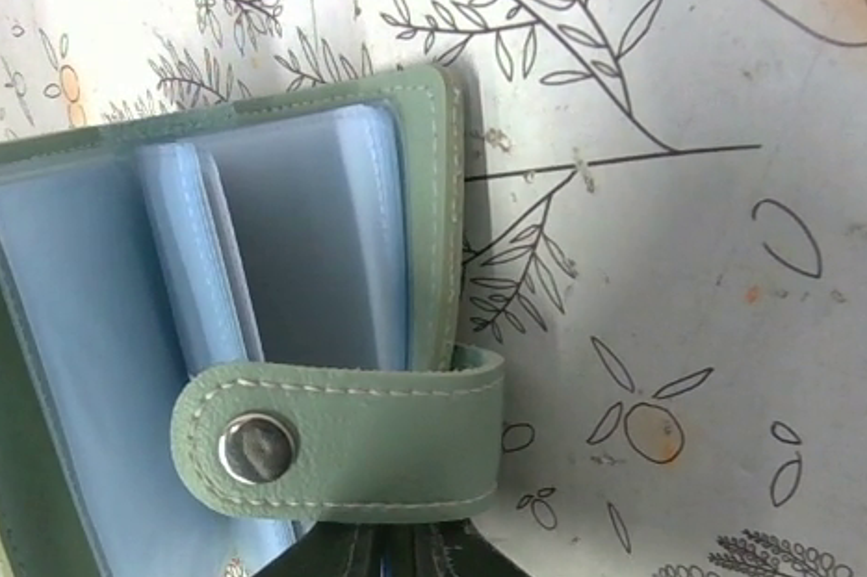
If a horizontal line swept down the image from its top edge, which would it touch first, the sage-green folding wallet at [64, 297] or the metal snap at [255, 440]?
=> the sage-green folding wallet
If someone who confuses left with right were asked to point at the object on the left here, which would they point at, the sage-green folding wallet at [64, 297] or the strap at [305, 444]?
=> the strap
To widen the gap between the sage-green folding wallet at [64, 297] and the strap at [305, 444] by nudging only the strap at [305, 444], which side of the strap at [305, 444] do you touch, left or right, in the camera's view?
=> left
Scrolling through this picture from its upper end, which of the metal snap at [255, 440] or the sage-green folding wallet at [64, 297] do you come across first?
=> the sage-green folding wallet
